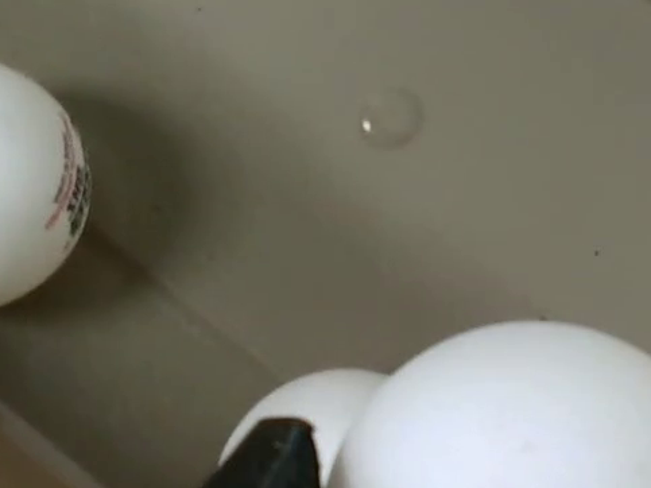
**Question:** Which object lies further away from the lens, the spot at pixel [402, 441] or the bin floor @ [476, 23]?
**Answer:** the bin floor @ [476, 23]

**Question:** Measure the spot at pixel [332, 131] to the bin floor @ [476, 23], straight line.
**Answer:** 1.3 inches

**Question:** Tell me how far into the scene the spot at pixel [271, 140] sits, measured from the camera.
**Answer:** 8.6 inches

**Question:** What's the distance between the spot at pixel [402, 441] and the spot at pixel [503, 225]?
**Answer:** 4.5 inches

